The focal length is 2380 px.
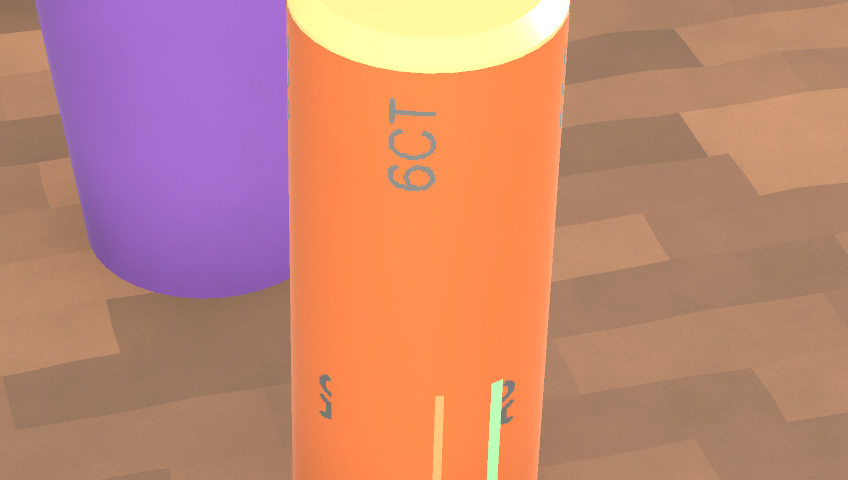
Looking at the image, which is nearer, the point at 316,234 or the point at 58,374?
the point at 316,234

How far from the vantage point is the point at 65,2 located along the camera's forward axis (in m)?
0.530

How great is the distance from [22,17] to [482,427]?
0.848 feet

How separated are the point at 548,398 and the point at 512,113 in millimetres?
132

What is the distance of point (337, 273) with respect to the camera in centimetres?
45.9

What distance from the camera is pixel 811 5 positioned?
2.283 ft

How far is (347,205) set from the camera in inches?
17.60

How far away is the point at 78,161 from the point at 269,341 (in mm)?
63

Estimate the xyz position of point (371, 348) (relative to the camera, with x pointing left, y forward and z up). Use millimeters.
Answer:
(10, 465, -21)

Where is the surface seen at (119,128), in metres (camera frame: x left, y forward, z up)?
(0.070, 0.547, 0.026)

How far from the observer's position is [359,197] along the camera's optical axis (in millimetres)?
444

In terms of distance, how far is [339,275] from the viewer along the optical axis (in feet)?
1.504

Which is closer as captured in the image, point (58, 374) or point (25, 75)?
point (58, 374)

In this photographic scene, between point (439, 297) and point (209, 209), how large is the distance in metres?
0.118

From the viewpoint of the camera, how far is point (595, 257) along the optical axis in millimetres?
596

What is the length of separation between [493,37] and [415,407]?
3.29 inches

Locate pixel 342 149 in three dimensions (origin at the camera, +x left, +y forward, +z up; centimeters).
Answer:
(1.5, 44.0, 1.7)

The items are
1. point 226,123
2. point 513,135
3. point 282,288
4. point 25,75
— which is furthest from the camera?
point 25,75

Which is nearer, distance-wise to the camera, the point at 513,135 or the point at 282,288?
the point at 513,135

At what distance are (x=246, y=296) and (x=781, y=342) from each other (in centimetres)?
13.0

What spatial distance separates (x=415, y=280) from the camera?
1.485 ft

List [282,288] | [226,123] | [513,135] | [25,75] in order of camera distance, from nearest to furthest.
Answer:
[513,135]
[226,123]
[282,288]
[25,75]

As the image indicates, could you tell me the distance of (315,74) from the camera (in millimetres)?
436
